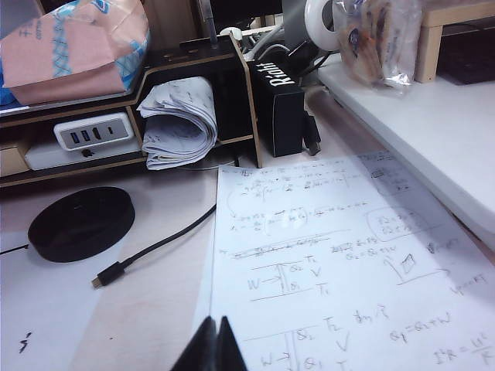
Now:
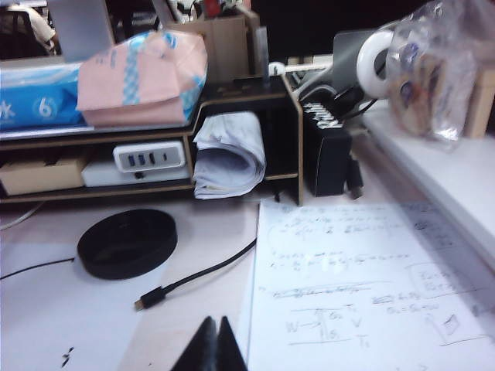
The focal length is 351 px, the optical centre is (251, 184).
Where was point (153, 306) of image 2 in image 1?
[112, 282]
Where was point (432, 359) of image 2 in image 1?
[390, 297]
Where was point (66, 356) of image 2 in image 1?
[24, 342]
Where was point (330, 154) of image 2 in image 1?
[284, 112]
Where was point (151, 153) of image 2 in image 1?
[95, 127]
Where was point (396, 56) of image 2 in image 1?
[341, 2]
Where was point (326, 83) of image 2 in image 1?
[278, 41]
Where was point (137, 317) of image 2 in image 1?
[96, 294]
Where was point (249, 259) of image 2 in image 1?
[209, 225]
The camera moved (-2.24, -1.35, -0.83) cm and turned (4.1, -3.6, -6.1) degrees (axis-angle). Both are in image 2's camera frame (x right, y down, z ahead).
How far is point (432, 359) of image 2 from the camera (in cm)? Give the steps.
Match in image 1: (390, 297)
Lens distortion: small
With the camera's turn undone = (390, 297) rotated by (-4.1, 3.6, 6.1) degrees = (405, 345)
Disparity in x = 405 - 432 = -27 px
Pixels from centre = 405 - 251 = 154 px
Depth = (focal length · move right - pixels from centre · move ahead) / disparity = (351 · (-2.24) - 154 · (-0.83)) / (-27) = (-786.24 - (-127.82)) / (-27) = -658.42 / (-27) = 24.4 cm
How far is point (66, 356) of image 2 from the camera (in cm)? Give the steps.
Match in image 1: (24, 342)
Lens distortion: small
With the camera's turn undone = (24, 342) rotated by (-4.1, 3.6, 6.1) degrees = (31, 342)
Disparity in x = 31 - 66 = -35 px
Pixels from centre = 31 - 251 = -220 px
Depth = (focal length · move right - pixels from centre · move ahead) / disparity = (351 · (-2.24) - (-220) · (-0.83)) / (-35) = (-786.24 - 182.6) / (-35) = -968.84 / (-35) = 27.7 cm
